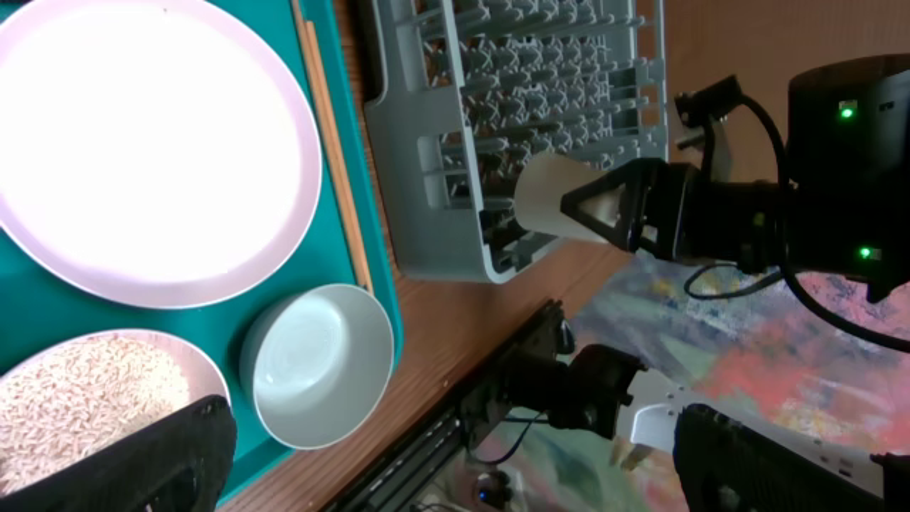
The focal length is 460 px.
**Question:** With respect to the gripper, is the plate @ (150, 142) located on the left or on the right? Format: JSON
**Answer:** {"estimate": "left"}

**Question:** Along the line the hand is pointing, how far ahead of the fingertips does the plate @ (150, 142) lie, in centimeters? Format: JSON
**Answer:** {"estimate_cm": 20.7}

